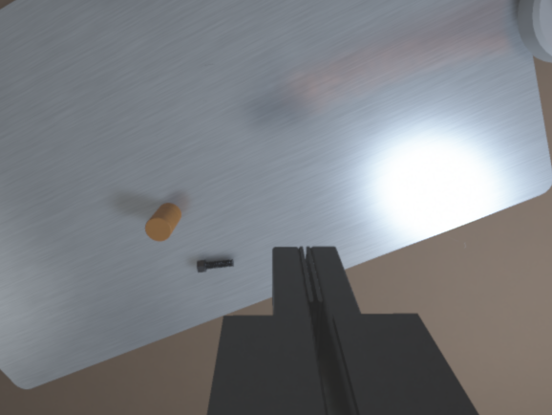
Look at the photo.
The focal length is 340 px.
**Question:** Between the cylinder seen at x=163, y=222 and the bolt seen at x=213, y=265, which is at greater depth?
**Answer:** bolt

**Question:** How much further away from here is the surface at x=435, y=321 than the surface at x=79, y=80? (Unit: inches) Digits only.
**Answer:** 4.1

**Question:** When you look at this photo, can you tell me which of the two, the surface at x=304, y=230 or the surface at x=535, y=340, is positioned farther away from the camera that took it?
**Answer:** surface at x=535, y=340

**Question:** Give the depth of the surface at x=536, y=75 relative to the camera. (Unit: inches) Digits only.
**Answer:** 11.6

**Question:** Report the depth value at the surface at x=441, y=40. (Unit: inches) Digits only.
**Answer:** 11.1

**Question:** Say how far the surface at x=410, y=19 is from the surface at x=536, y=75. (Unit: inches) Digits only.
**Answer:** 4.9

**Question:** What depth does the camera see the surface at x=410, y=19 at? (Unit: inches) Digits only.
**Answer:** 10.8

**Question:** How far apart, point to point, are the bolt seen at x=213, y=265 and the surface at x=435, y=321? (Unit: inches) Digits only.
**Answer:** 10.3

